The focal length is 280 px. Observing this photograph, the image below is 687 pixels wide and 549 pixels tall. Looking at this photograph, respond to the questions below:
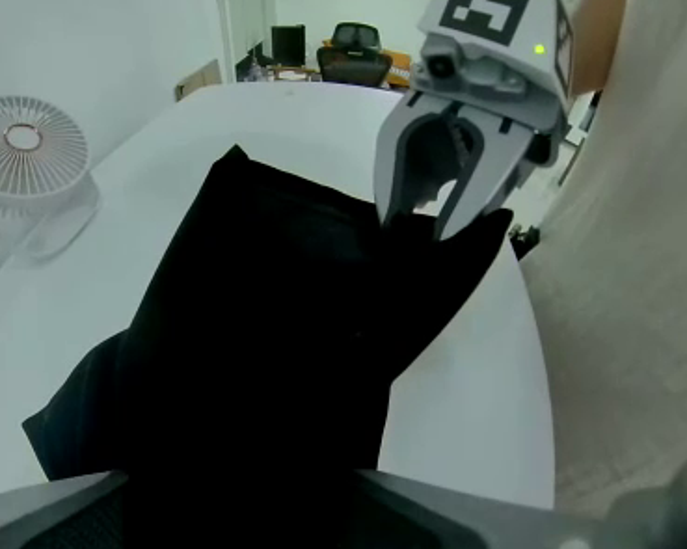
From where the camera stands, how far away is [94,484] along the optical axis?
4.0 cm

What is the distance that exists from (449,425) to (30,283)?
16.26 inches

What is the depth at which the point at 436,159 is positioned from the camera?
0.766 feet

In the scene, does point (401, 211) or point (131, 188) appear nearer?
point (401, 211)

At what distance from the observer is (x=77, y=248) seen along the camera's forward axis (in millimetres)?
221

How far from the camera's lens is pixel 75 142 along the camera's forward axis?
20.8 centimetres

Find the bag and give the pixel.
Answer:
(263, 348)

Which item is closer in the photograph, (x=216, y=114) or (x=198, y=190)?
(x=198, y=190)

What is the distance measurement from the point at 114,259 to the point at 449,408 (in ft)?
1.057

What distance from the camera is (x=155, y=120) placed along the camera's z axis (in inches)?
18.84

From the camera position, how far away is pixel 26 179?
15.1 cm

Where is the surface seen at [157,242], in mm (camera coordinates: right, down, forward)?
(-180, -40, 242)

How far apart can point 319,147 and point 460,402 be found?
1.210 ft

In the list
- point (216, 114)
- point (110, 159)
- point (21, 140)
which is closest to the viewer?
point (21, 140)

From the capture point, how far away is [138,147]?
1.274 ft

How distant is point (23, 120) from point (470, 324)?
0.470m

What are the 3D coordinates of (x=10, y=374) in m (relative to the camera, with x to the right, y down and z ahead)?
(-0.272, 0.072, 0.115)

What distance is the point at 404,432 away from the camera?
17.1 cm
